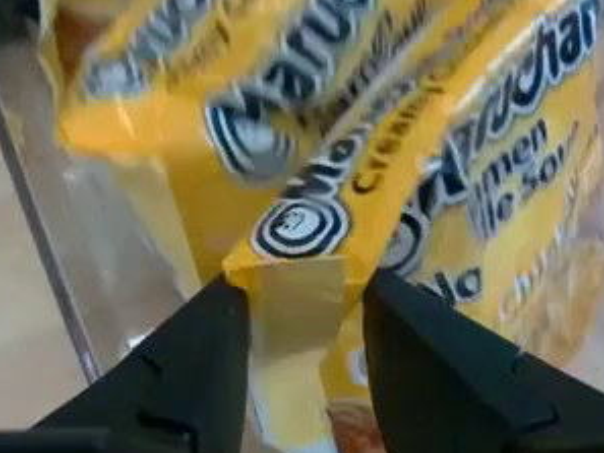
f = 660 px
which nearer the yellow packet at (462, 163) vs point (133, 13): the yellow packet at (462, 163)
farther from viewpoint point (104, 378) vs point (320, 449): point (320, 449)
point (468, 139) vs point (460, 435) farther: point (468, 139)
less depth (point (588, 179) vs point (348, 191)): point (348, 191)
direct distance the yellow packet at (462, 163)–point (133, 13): 0.080 m
